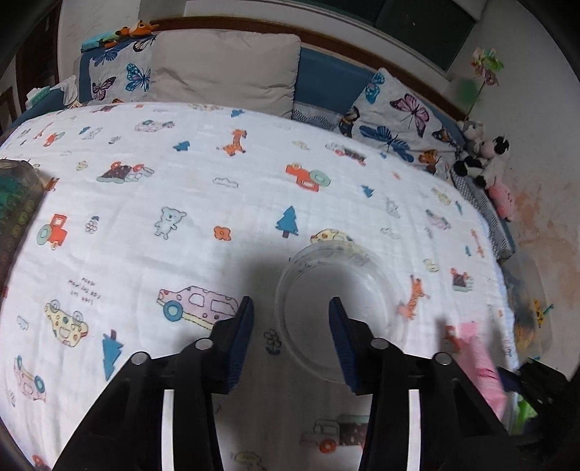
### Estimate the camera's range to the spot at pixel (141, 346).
Depth: 9.9 centimeters.

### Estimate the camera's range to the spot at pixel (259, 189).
Depth: 18.3 centimeters.

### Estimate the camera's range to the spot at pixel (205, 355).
Depth: 7.1 centimeters.

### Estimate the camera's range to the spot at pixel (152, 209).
Depth: 14.6 centimeters.

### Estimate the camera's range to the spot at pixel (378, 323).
Depth: 14.8 centimeters.

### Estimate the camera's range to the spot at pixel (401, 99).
Depth: 69.3 centimeters.

